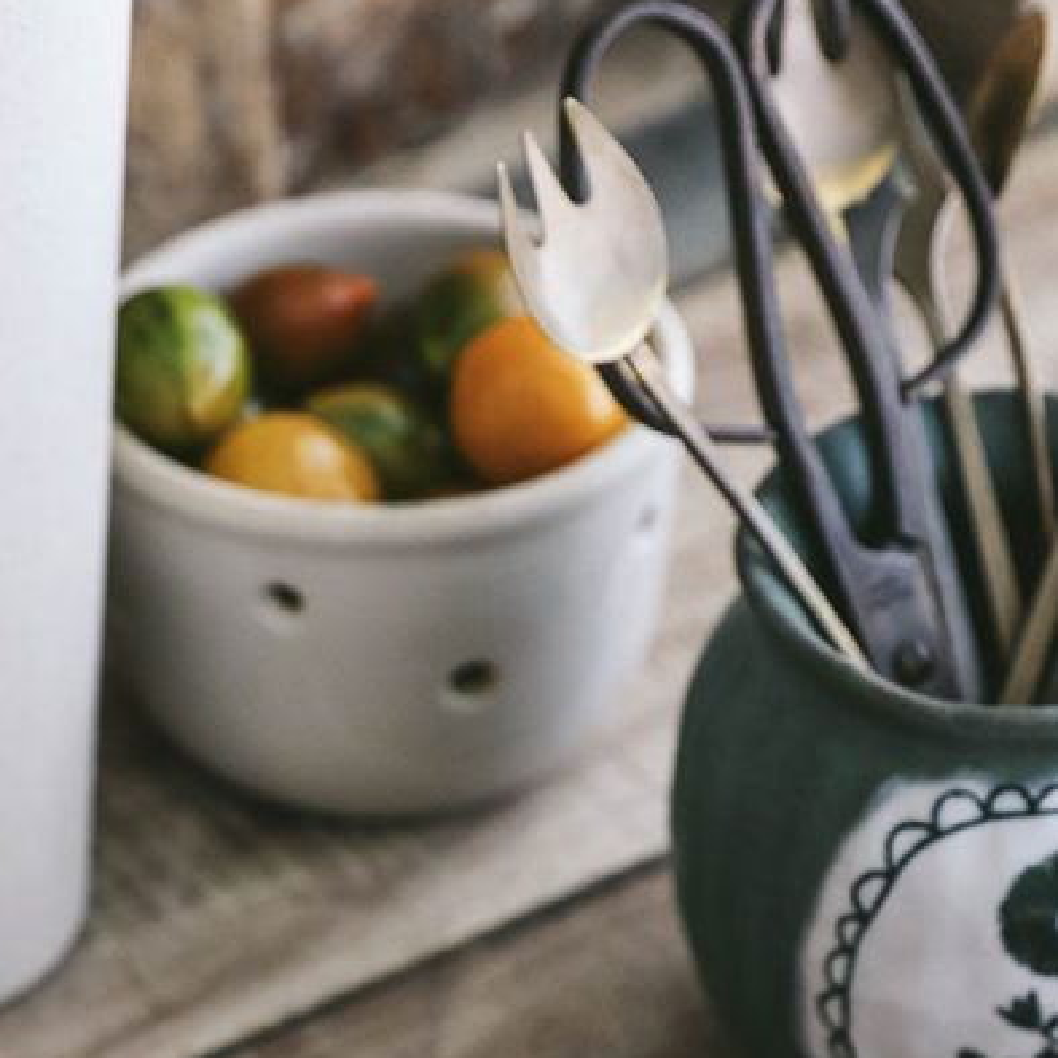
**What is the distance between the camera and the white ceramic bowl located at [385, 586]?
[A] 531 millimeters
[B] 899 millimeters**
[B]

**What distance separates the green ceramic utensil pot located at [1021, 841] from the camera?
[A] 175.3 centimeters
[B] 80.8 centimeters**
[B]

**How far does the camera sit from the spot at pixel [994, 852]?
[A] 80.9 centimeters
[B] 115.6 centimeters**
[A]

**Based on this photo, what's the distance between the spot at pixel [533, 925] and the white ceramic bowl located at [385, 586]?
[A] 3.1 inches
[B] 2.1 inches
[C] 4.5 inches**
[A]

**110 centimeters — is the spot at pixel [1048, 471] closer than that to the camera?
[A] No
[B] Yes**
[B]

